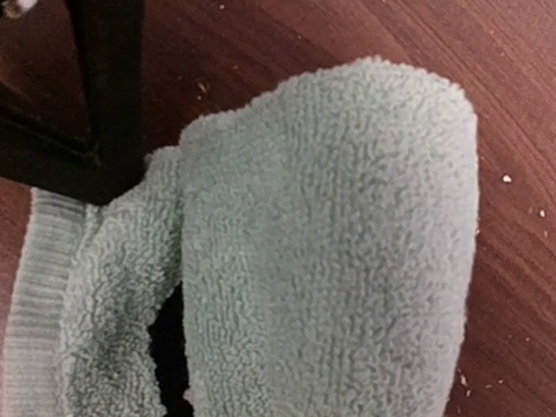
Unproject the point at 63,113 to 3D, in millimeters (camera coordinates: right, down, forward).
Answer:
(-62, -28, 124)

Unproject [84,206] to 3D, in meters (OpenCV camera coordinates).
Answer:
(-0.051, -0.001, 0.116)

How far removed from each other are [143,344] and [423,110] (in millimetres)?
86

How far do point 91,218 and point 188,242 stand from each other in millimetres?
32

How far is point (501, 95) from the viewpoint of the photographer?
0.166 metres

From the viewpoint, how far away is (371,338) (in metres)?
0.068

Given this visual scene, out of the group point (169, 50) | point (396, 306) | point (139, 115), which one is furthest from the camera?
point (169, 50)

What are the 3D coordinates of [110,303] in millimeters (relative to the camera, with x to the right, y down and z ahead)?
(-42, 23, 108)

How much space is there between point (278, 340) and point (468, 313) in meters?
0.093

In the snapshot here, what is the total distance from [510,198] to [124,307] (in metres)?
0.135

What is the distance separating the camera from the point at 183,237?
104mm

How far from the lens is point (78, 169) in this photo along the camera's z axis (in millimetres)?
99

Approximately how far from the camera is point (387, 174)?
7.2 cm

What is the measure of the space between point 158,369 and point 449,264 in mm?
78

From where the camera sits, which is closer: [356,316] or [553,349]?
[356,316]

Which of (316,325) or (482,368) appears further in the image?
(482,368)

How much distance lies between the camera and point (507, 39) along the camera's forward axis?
17.4cm

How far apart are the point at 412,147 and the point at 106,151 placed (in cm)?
6.5

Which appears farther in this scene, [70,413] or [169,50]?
[169,50]

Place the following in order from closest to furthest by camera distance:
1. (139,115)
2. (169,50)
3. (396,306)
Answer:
(396,306) → (139,115) → (169,50)

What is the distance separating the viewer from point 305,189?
3.00 inches

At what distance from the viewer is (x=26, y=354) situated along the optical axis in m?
0.106

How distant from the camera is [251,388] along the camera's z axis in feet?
0.280
